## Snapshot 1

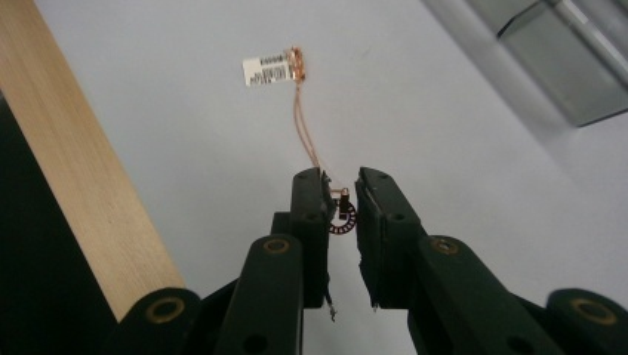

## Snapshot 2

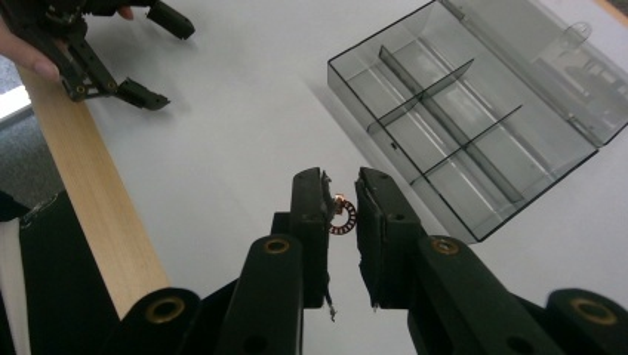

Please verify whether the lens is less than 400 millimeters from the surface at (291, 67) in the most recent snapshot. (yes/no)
yes
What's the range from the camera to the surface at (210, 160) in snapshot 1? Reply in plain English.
In camera coordinates, the surface at (210, 160) in snapshot 1 has a depth of 180 millimeters.
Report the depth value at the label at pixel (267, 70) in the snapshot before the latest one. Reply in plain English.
In camera coordinates, the label at pixel (267, 70) in the snapshot before the latest one has a depth of 185 millimeters.
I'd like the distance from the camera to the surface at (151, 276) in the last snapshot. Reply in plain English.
The camera's distance to the surface at (151, 276) in the last snapshot comes out to 277 millimeters.
